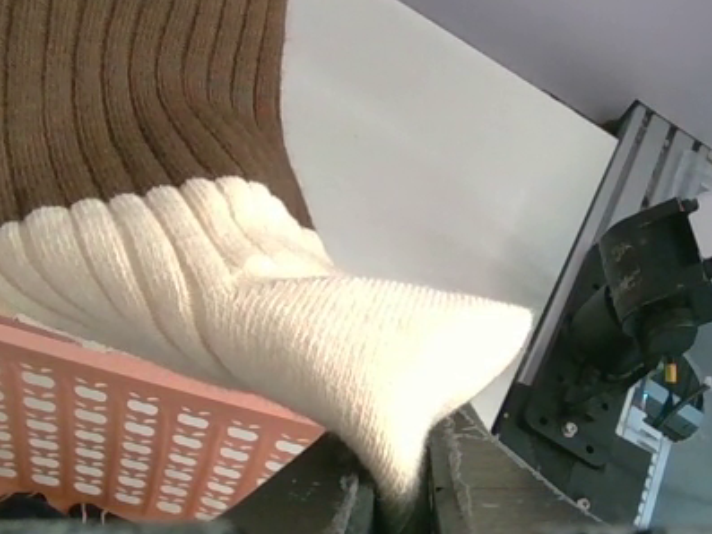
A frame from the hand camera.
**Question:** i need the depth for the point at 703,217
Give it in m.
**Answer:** Approximately 0.478 metres.

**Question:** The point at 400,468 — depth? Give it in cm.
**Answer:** Close to 9.7 centimetres.

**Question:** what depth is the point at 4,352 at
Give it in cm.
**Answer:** The depth is 31.7 centimetres.

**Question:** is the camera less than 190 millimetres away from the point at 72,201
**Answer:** Yes.

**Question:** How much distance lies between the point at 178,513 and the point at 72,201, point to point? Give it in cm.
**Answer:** Straight line: 33.8 centimetres.

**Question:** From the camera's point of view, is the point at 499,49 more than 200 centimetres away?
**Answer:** No.

